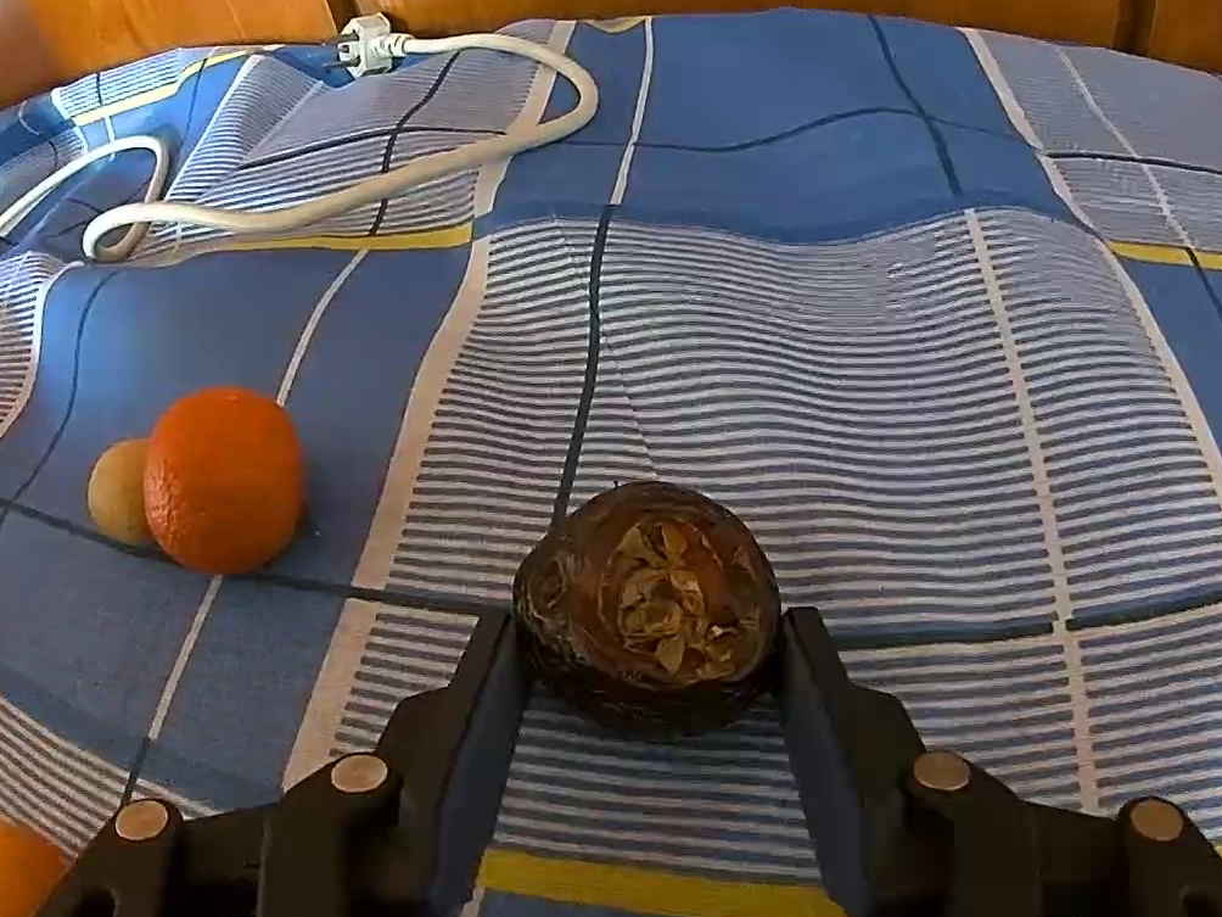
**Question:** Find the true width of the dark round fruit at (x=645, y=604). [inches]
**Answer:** 1.6

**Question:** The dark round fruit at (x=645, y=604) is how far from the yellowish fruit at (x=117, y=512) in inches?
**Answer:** 4.8

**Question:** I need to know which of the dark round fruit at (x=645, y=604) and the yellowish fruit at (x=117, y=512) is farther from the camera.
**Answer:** yellowish fruit

